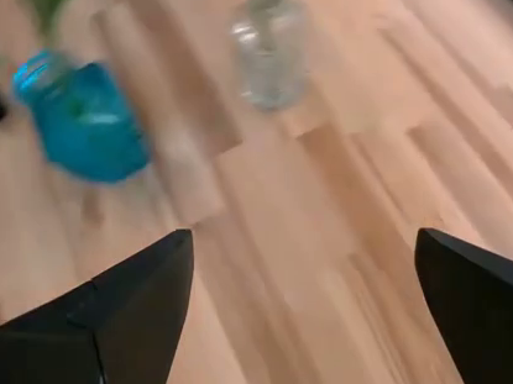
depth of the blue vase at (73, 98)
[cm] Round it. 28
From this photo, how wide is the blue vase at (73, 98), in cm? Round it. 6
